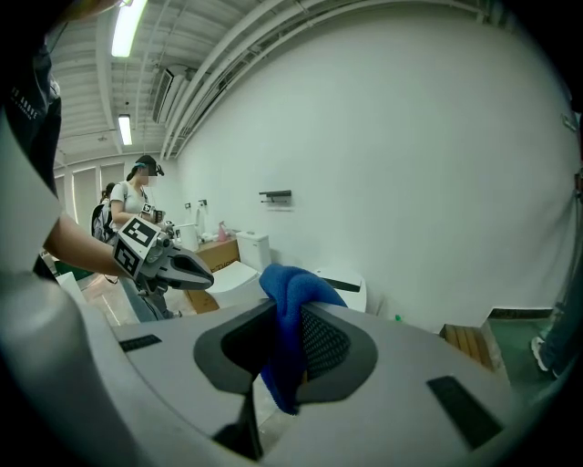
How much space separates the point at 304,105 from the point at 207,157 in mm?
1846

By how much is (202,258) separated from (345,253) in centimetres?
120.3

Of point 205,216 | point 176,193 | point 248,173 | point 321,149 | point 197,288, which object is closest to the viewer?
point 197,288

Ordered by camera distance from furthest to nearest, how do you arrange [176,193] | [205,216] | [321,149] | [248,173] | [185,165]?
[176,193] → [185,165] → [205,216] → [248,173] → [321,149]

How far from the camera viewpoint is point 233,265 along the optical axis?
128.9cm

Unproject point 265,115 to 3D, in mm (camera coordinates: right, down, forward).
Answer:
(-249, -1124, 1071)

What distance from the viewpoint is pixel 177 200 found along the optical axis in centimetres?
337.8

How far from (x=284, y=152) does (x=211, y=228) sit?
195.2cm

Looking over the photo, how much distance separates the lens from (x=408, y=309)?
739mm

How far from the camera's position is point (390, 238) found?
2.484 ft

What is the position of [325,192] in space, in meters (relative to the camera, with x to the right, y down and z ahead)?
(0.244, -0.286, 0.950)

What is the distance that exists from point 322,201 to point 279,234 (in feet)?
1.800

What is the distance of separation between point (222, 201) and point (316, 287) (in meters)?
2.057

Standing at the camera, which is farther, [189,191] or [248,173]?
[189,191]

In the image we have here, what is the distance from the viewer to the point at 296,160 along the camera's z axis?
1016 millimetres

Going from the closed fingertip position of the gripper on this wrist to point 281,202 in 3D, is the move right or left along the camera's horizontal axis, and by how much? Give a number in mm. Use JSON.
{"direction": "left", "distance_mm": 87}

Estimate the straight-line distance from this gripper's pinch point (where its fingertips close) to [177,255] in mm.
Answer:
262

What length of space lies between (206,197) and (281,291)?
264.9 centimetres

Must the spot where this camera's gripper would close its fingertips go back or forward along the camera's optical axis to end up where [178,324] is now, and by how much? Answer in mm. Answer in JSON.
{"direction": "back", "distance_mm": 55}

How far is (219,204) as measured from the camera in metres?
1.909

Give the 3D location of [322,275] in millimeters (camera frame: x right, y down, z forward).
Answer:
(203, 287, 882)

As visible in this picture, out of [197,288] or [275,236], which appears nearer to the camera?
[197,288]

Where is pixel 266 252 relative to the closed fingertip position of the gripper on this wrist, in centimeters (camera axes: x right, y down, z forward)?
(-21.7, 12.0, 110.4)

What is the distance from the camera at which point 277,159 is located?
1.122 m

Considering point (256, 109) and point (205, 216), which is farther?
point (205, 216)

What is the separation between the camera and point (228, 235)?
1.453 meters

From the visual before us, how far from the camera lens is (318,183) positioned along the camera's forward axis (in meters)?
0.965
